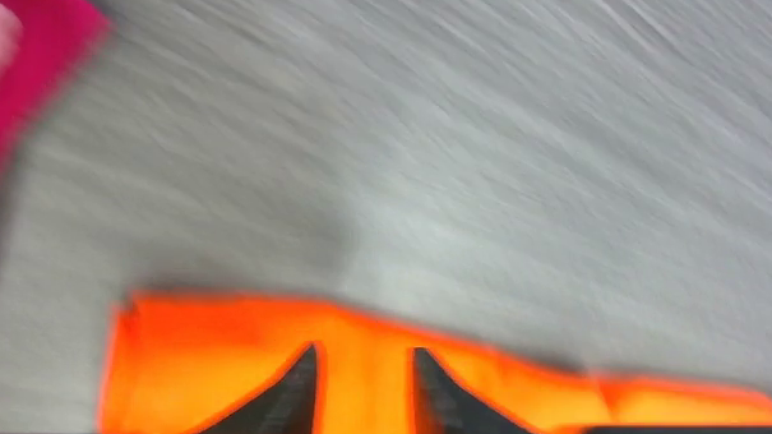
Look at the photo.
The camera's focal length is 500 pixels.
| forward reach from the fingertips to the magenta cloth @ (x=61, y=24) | 0.046 m |
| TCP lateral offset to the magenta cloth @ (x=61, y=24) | left 0.073 m |
